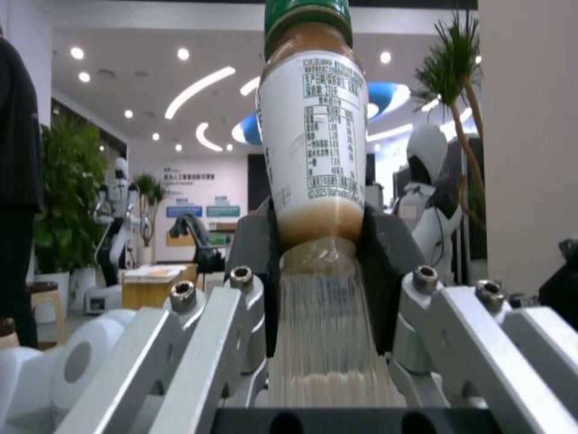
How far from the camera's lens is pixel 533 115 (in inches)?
62.15

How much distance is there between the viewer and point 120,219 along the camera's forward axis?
320.1cm

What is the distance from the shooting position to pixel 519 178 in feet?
5.48

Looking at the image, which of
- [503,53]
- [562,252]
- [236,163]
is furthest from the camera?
[236,163]

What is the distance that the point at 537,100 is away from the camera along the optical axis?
1.55 metres

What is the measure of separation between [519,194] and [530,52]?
0.58 metres

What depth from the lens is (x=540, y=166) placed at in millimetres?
1539

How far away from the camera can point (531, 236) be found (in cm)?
160.7

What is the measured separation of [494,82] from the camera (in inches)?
72.52

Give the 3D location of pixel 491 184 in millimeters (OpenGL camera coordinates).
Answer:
(1303, 168, -1881)

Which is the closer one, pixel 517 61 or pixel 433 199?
pixel 433 199

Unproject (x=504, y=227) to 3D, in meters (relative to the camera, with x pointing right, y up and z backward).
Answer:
(1.318, -0.037, -1.785)

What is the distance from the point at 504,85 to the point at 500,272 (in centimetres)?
85.2

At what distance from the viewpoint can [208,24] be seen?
3647 mm

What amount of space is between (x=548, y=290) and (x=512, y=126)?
72.9 centimetres

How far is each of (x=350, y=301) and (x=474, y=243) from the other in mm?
2763

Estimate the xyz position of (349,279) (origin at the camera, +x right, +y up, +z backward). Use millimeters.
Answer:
(23, -17, -112)

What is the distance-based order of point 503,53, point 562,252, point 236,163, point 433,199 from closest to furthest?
point 433,199 < point 562,252 < point 503,53 < point 236,163

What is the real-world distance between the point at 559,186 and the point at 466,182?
109.4cm

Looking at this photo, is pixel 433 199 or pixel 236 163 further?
pixel 236 163

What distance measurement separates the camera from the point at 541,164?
1.53 m

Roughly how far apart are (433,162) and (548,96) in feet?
2.38

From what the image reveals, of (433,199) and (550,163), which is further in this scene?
(550,163)
